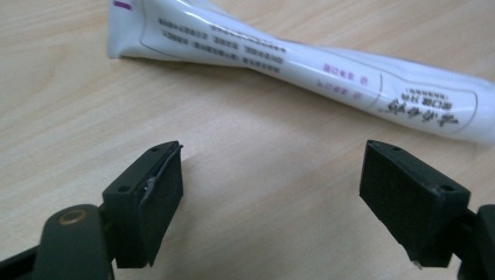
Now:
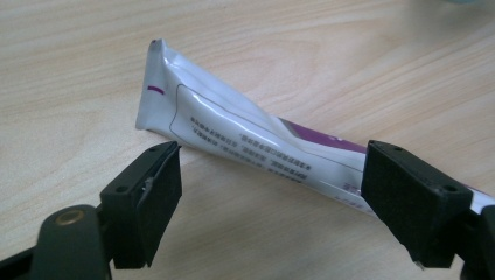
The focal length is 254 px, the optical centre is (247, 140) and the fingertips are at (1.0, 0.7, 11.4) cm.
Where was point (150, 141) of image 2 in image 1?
[125, 69]
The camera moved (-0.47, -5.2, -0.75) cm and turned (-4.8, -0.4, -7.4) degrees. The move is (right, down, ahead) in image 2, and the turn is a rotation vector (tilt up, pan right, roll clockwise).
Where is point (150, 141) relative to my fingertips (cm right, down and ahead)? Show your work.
Same point in image 1: (125, 69)
Lens distortion: small
Corrected for the turn = (125, 69) rotated by (4.8, 0.4, 7.4) degrees = (135, 30)
Disparity in y = 30 - 141 = -111 px
Pixels from centre = 30 - 140 = -110 px
Depth = (focal length * move down - pixels from centre * move ahead) / disparity = (254 * (-5.2) - (-110) * (-0.75)) / (-111) = (-1320.8 - 82.5) / (-111) = -1403.3 / (-111) = 12.6 cm
Right of the camera = (x - centre x) * depth / focal length = (150 - 247) * 12.6 / 254 = -4.8 cm
Down from the camera = (y - centre y) * depth / focal length = (141 - 140) * 12.6 / 254 = 0.0 cm
From the fingertips = (right, down, depth) - fingertips = (-4.8, 0.0, 12.6) - (1.0, 0.7, 11.4) = (-5.8, -0.7, 1.2) cm
Would closing now pinch that exact spot? no
